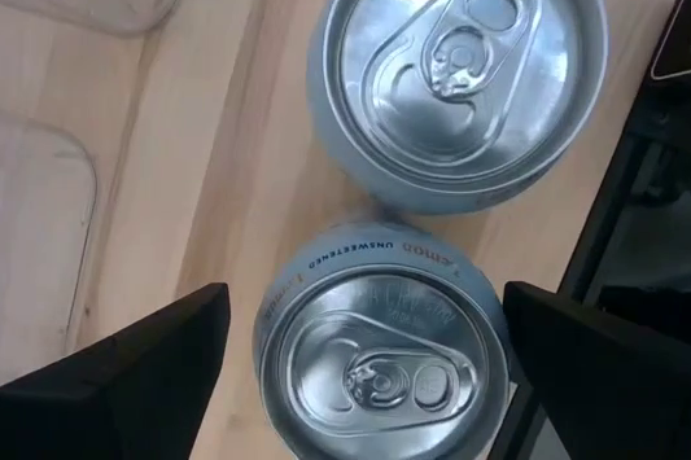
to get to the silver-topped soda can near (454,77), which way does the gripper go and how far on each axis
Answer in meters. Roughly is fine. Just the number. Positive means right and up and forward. 0.01, 0.06, -0.01
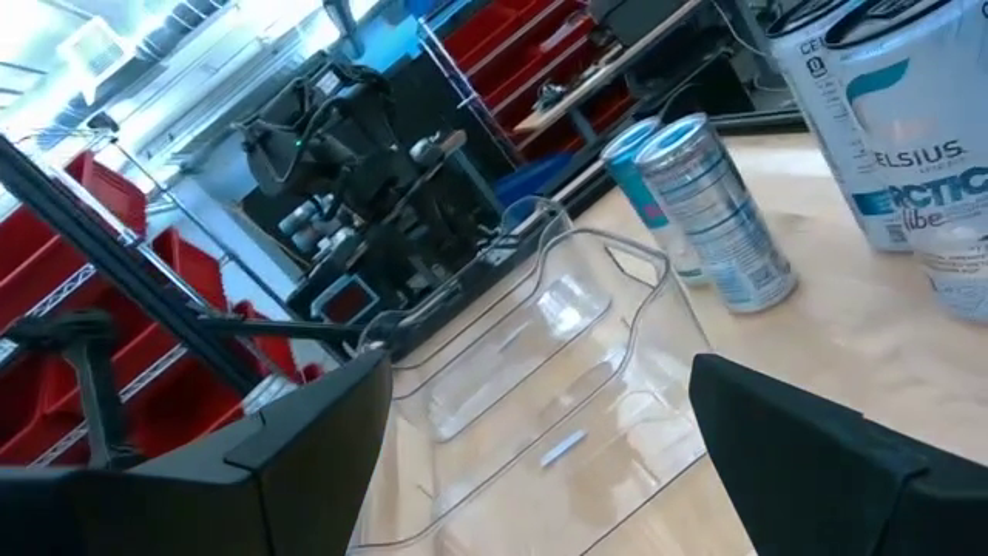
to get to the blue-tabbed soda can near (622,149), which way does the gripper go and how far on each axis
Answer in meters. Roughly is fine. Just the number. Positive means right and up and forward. 0.08, 0.02, 0.29
